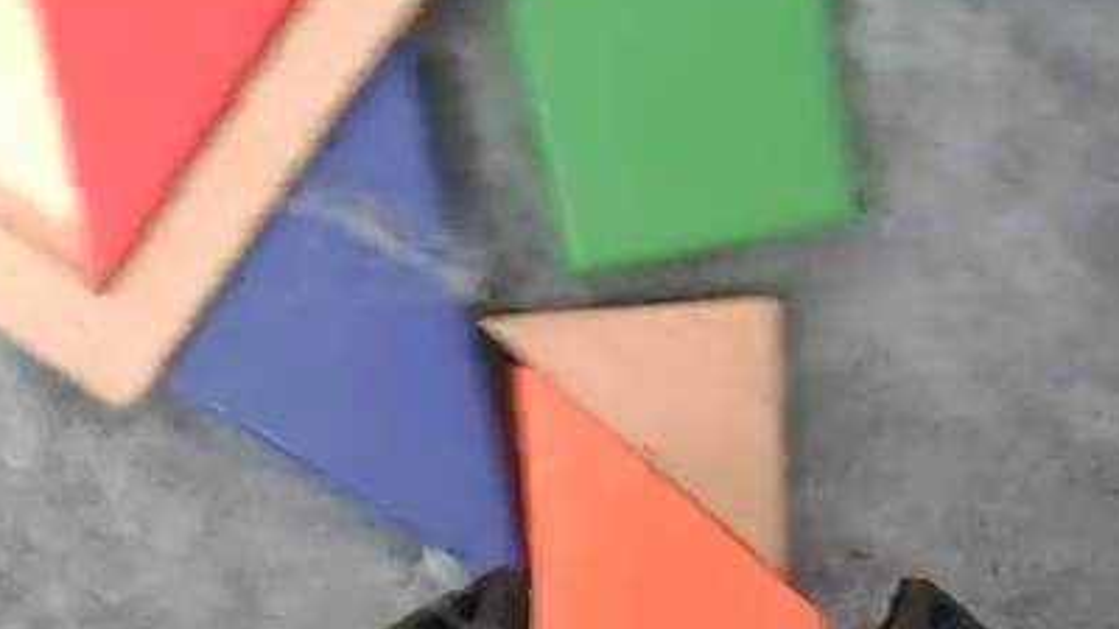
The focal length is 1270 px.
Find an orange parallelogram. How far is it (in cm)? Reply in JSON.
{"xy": [683, 622], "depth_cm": 15.5}
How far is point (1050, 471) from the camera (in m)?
0.16
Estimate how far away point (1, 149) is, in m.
0.15
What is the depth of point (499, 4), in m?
0.15
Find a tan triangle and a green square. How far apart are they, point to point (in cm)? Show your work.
Tan triangle: pixel (675, 409), depth ≈ 15.2 cm
Green square: pixel (683, 88), depth ≈ 14.7 cm
Offset in the image plane ≈ 3.7 cm
Depth offset = 15.2 − 14.7 = 0.5 cm
Straight-line distance = √(offset in the image plane² + depth offset²) = √(3.7² + 0.5²) = 3.7 cm
